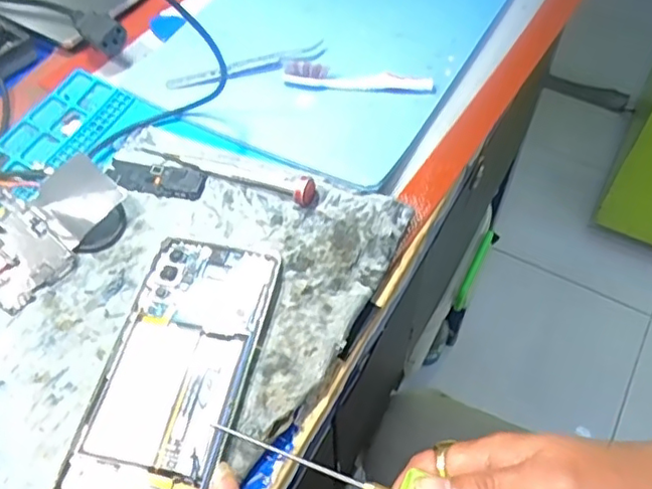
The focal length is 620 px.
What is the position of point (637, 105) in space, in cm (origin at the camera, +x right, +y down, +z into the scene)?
(79.7, -35.6, 158.3)

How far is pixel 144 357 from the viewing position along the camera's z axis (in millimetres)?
325

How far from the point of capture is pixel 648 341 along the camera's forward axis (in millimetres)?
1240

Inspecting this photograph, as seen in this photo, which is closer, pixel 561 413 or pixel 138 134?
pixel 138 134

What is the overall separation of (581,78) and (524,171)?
15.76 inches

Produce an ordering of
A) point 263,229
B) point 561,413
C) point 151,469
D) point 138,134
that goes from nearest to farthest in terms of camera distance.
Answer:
point 151,469
point 263,229
point 138,134
point 561,413

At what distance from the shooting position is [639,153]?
1139mm

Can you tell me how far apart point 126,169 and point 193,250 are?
8.8 centimetres

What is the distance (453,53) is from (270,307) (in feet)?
0.835

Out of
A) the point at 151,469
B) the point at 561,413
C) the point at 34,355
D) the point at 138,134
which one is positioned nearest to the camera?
the point at 151,469

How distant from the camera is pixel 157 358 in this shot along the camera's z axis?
1.065 ft

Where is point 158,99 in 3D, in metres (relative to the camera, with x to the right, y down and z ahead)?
(-0.123, -0.107, 0.463)

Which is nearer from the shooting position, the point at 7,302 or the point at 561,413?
the point at 7,302

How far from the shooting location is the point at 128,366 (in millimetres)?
321

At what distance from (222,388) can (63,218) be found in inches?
5.90

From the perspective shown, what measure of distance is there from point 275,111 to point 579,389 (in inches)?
48.97

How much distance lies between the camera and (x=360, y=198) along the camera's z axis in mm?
385

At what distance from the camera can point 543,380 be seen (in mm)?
1456

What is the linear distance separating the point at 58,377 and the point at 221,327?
0.089 meters

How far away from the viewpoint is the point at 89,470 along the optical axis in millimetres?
298

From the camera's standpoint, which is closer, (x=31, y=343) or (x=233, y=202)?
(x=31, y=343)

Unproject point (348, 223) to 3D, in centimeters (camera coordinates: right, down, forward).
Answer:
(1.4, -1.2, 37.8)

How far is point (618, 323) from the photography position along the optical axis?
130.8 centimetres
